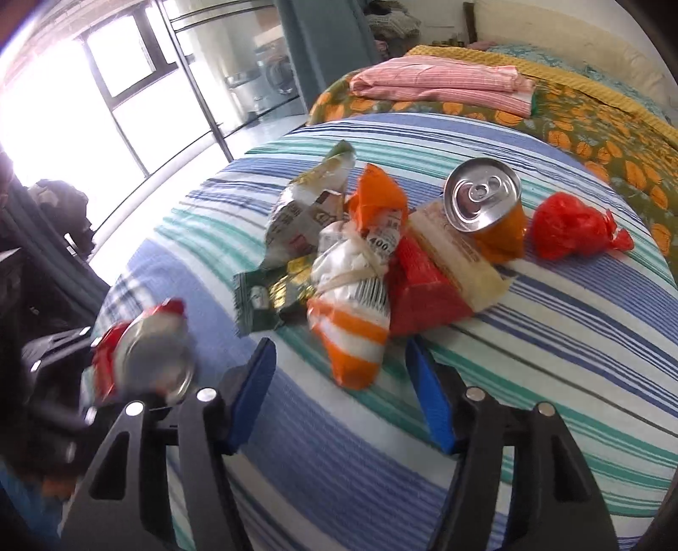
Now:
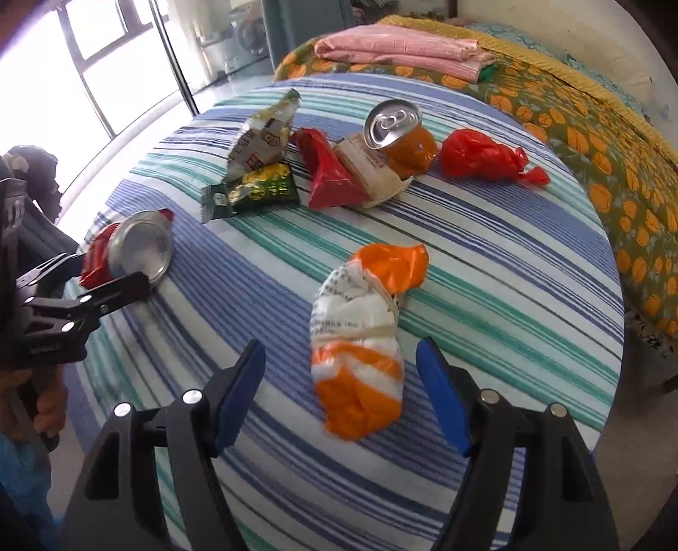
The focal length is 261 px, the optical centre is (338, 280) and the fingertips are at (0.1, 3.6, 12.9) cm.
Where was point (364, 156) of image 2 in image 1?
[452, 242]
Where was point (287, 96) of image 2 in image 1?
[336, 149]
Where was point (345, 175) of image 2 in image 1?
[435, 275]
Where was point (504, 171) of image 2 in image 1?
[598, 245]
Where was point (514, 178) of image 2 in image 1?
[603, 249]
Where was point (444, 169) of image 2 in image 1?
[536, 248]
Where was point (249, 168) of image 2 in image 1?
[295, 252]
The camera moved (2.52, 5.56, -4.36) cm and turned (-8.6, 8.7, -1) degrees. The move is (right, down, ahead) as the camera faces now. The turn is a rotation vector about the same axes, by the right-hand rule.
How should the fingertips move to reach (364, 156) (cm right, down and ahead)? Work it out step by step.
Match in image 1: (452, 242)
Lens distortion: too large to triangulate
Depth by eye ≈ 19.2 cm
Right of the camera ≈ 2.1 cm
Down from the camera ≈ -9.9 cm
Offset = (right, down, depth) - fingertips = (2.1, -9.9, 19.2) - (0.1, 3.6, 12.9) = (2.0, -13.5, 6.3) cm
Between the fingers? no
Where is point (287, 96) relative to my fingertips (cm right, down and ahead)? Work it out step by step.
Match in image 1: (336, 149)
Lens distortion: too large to triangulate
Depth by eye ≈ 20.6 cm
Right of the camera ≈ -5.0 cm
Down from the camera ≈ -18.2 cm
Offset = (right, down, depth) - fingertips = (-5.0, -18.2, 20.6) - (0.1, 3.6, 12.9) = (-5.1, -21.8, 7.7) cm
Between the fingers? no
